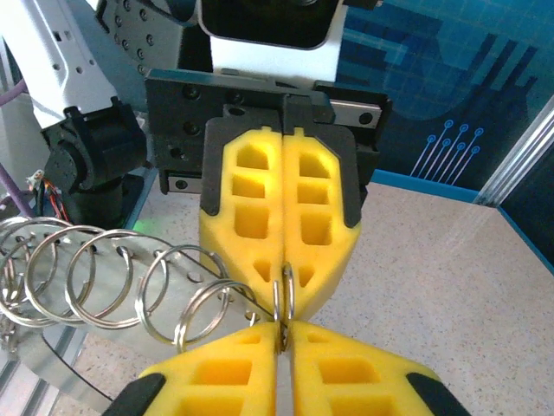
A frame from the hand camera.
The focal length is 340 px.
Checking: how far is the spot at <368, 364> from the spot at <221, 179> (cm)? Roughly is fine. Around 7 centimeters, point to point.
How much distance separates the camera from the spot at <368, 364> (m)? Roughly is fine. Depth: 0.07 meters.
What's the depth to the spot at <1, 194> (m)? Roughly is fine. I'd estimate 0.40 meters.
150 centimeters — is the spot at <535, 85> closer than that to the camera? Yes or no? Yes.
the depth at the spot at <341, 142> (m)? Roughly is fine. Its depth is about 0.12 meters.
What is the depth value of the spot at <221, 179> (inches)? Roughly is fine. Its depth is about 4 inches.
